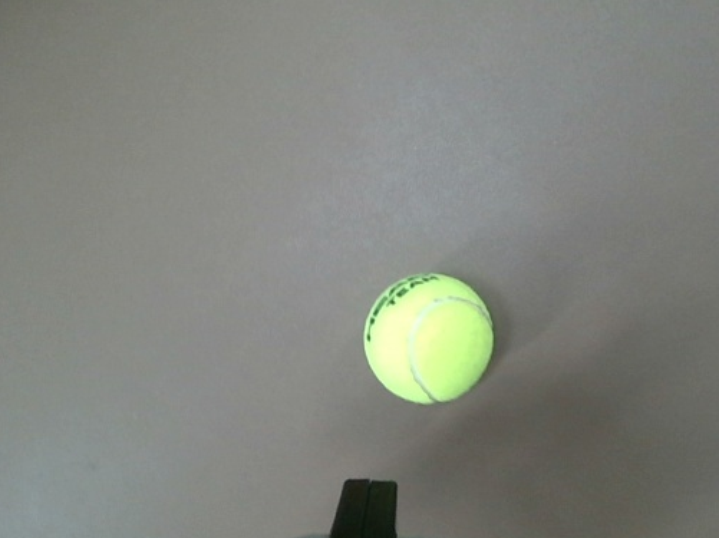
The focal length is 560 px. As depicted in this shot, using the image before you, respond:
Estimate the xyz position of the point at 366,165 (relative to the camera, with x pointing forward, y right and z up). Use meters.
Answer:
(0.317, 0.005, 0.058)

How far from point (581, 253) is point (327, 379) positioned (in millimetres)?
161

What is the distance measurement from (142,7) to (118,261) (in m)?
0.148

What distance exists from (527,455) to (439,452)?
0.164 feet

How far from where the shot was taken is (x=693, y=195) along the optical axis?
0.929 ft

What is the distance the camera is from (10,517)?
0.369 meters

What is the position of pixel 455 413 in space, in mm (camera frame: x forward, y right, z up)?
(312, 55, -83)

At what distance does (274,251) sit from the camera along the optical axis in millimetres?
329

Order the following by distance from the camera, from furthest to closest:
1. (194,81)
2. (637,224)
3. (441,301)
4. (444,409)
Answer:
(194,81) > (444,409) > (637,224) > (441,301)

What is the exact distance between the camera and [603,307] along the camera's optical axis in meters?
0.294

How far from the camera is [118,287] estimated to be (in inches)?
13.73

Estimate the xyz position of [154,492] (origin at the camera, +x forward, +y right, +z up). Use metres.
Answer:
(0.349, -0.128, -0.140)

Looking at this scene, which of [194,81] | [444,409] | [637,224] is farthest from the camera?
[194,81]

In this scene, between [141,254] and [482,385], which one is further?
[141,254]

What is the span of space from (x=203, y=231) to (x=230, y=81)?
88mm

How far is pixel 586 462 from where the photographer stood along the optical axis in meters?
0.298

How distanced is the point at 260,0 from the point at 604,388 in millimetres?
290

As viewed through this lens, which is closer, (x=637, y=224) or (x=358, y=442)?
(x=637, y=224)

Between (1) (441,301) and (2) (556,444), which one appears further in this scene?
(2) (556,444)

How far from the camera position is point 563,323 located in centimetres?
29.9

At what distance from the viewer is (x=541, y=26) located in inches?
11.66

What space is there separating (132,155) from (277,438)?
0.619 ft

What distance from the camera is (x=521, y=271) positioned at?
302mm
